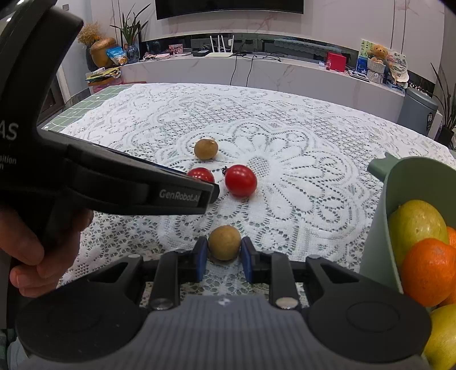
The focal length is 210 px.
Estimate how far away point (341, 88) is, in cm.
115.6
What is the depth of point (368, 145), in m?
0.28
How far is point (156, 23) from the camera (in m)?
1.46
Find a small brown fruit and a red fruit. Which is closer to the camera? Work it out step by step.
Small brown fruit: at (225, 238), depth ≈ 14.2 cm
Red fruit: at (239, 178), depth ≈ 19.6 cm
Comparison: 14.2 < 19.6
Closer to the camera: small brown fruit
